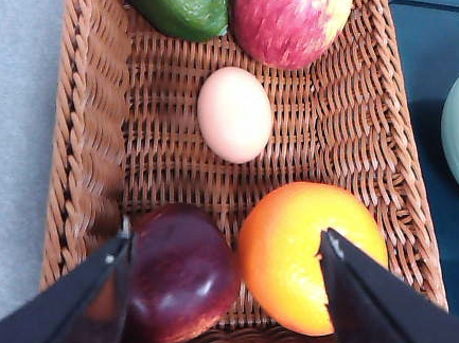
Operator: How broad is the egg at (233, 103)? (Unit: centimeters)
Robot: 4.4 centimetres
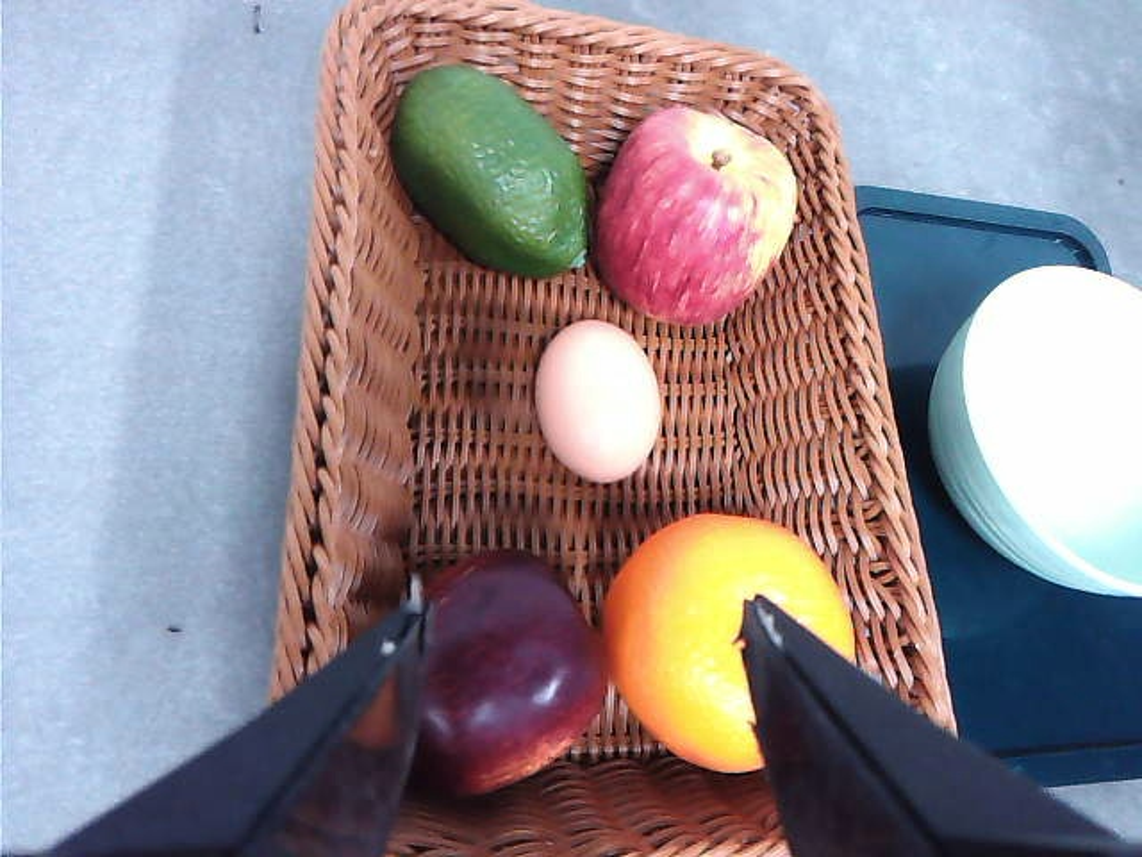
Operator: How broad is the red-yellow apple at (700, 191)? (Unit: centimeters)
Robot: 6.6 centimetres
